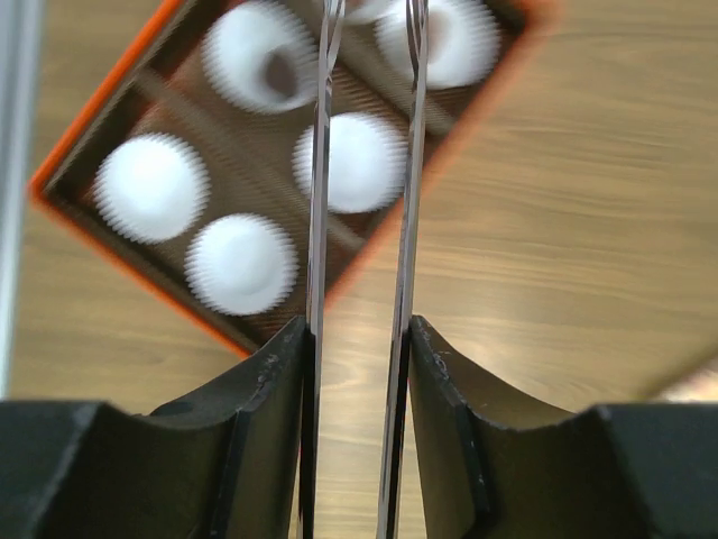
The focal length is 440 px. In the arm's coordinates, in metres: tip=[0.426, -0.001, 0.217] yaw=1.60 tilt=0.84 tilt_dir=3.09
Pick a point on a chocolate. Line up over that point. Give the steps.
Chocolate: at (282, 73)
Where the gripper would land: (342, 290)
Gap right in the image ≈ -0.041 m
Gap up in the image ≈ 0.155 m
Image right, in the arm's axes = (cos(yaw), sin(yaw)) = (cos(1.60), sin(1.60)) = (-0.029, 1.000)
Image up, in the arm's axes = (-sin(yaw), cos(yaw)) = (-1.000, -0.029)
Move = gap right × image right + gap up × image up = -0.041 × (-0.029, 1.000) + 0.155 × (-1.000, -0.029) = (-0.154, -0.045) m
Goal = tip + move = (0.426, -0.001) + (-0.154, -0.045) = (0.272, -0.046) m
Distance to move = √((-0.154)² + (-0.045)²) = 0.160 m
Lined up before moving (within 0.02 m)? 0.160 ≥ 0.02, so no
